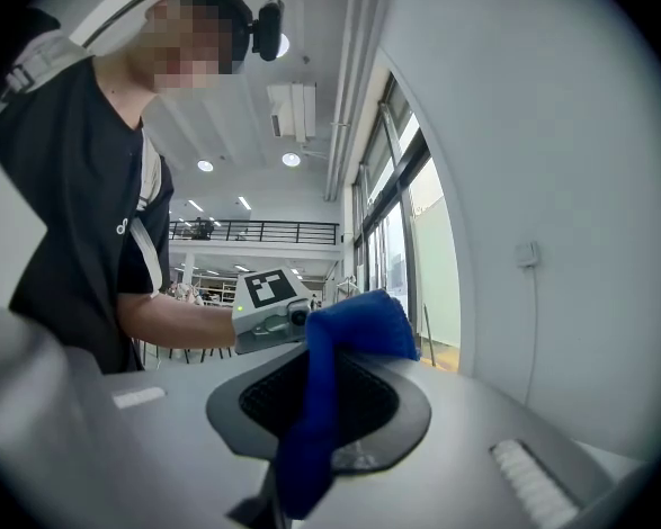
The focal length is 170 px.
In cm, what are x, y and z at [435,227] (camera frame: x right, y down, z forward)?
(93.2, -32.0, 136.9)

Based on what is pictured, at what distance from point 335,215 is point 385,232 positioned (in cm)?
343.7

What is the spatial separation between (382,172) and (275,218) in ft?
12.178

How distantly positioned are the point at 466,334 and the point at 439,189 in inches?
47.31

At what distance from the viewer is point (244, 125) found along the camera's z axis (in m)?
3.190

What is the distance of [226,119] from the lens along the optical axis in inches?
114.95

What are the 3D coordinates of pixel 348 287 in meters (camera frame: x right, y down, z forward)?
(0.342, 0.437, 3.196)

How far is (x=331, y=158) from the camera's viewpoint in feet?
12.887

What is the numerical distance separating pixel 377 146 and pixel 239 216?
15.907 feet

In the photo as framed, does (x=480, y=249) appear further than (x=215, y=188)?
No

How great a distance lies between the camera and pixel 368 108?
236.9cm

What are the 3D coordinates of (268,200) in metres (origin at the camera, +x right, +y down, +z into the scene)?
(-2.119, -2.187, 5.418)

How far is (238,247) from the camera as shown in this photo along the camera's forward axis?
5001 millimetres

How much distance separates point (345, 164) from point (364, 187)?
3.288 feet

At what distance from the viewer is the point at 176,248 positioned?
4.705 m

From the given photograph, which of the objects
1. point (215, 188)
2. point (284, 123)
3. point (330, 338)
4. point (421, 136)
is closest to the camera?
point (330, 338)

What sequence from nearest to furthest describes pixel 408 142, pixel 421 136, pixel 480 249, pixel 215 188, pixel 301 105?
pixel 480 249 → pixel 421 136 → pixel 408 142 → pixel 301 105 → pixel 215 188

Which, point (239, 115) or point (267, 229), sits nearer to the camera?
point (239, 115)

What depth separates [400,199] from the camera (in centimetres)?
183.3

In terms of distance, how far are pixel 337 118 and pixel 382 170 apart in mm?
1463

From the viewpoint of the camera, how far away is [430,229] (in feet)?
4.715

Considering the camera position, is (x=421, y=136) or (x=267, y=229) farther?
(x=267, y=229)

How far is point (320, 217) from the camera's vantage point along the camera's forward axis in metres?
5.524
